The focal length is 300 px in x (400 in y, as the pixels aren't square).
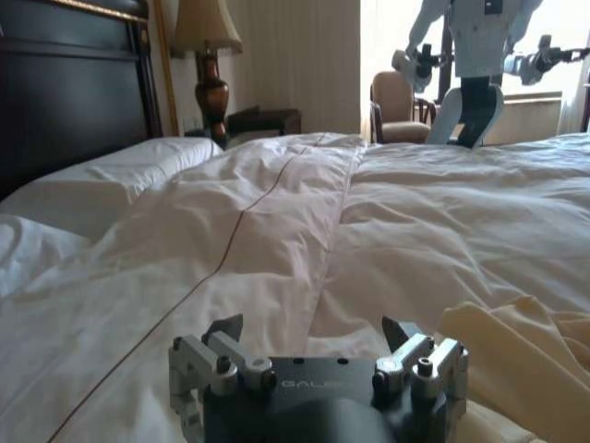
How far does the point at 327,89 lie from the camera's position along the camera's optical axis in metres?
3.141

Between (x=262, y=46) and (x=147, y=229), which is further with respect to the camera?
(x=262, y=46)

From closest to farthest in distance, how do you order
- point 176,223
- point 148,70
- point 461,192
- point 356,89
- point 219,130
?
point 176,223 → point 461,192 → point 148,70 → point 219,130 → point 356,89

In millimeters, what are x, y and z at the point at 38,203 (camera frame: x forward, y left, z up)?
(857, 731, 39)

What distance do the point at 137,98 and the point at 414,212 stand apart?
4.713 feet

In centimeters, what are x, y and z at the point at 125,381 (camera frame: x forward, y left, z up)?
(28.3, 16.1, -11.3)

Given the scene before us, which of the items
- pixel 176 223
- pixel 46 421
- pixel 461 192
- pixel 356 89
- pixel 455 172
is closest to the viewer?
pixel 46 421

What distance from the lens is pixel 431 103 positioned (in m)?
3.095

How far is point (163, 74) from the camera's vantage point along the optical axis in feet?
5.794

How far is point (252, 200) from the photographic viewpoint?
2.163 feet

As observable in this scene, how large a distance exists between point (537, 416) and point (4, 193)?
53.72 inches

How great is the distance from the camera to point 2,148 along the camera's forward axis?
0.959m

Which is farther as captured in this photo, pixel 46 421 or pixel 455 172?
pixel 455 172

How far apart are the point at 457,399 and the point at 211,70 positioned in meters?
1.978

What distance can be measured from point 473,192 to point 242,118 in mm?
2212

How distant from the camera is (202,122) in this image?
215.2cm

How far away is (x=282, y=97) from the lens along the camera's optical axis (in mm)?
3250

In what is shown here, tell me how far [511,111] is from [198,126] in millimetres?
3649

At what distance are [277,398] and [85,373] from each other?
0.896 ft

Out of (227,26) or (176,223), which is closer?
(176,223)

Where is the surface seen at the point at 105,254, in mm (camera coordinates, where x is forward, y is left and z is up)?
(551, 347, -46)

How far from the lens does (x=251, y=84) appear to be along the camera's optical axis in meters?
3.196

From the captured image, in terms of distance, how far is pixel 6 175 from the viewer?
0.970 m
